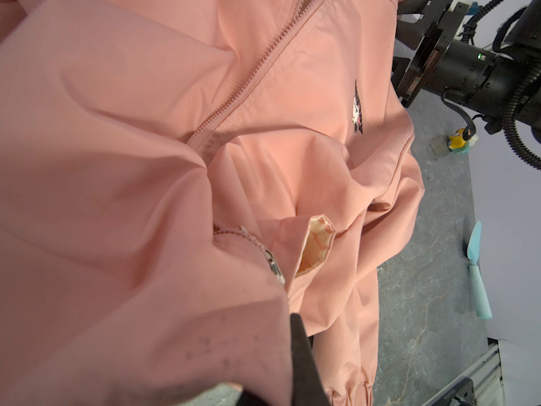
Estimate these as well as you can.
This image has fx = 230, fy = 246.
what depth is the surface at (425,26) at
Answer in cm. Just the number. 23.6
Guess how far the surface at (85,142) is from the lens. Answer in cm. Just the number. 11.6
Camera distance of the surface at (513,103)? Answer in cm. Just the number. 22.8
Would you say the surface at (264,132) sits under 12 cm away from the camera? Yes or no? no
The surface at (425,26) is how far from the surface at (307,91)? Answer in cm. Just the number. 17.4
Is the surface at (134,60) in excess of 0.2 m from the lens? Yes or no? no
